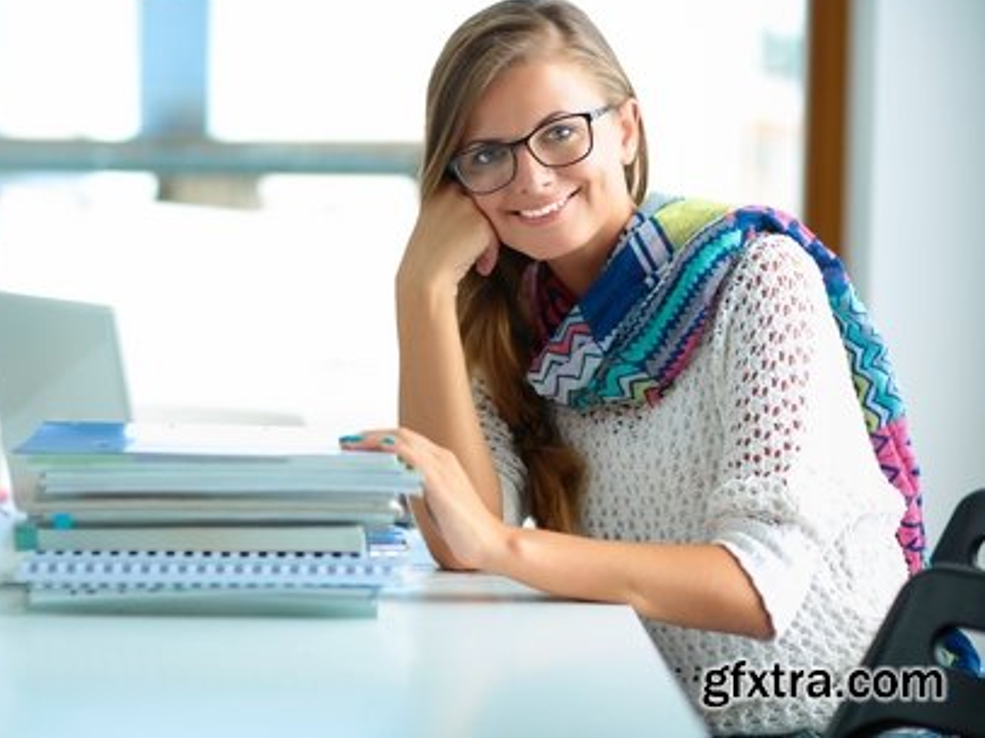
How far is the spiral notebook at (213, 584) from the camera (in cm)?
135.3
